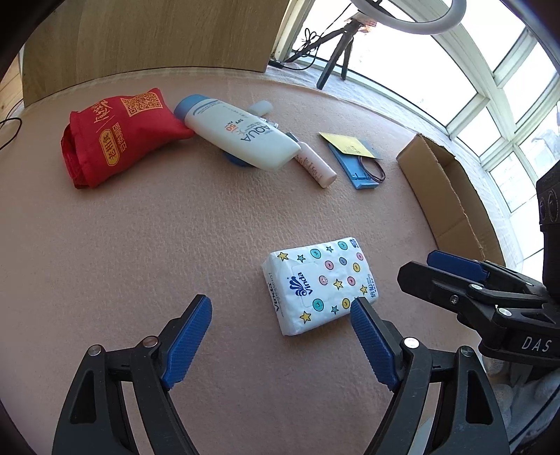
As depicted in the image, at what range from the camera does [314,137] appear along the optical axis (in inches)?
10.87

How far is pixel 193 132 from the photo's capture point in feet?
0.618

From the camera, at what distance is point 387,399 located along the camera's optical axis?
0.146 metres

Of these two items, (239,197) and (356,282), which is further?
(239,197)

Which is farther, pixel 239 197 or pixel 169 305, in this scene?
pixel 239 197

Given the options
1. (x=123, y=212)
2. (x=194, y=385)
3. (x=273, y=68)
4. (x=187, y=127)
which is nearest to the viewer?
(x=194, y=385)

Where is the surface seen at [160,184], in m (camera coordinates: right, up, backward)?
(-0.109, 0.048, -0.168)

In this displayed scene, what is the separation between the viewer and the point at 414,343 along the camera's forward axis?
0.066m

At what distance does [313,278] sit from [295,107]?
284 mm

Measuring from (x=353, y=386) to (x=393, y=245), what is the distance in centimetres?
16.5

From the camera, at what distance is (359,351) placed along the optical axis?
162 mm

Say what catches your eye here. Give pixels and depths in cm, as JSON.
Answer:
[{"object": "tissue pack", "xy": [320, 284], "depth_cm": 14.3}]

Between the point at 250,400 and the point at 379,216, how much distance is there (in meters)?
0.237

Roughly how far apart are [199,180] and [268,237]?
0.084 metres

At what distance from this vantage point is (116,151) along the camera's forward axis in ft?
0.446

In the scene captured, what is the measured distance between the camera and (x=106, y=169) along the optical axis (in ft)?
0.448

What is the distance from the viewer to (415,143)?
0.290 meters

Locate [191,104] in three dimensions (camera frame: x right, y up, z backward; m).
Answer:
(-0.099, 0.146, -0.188)
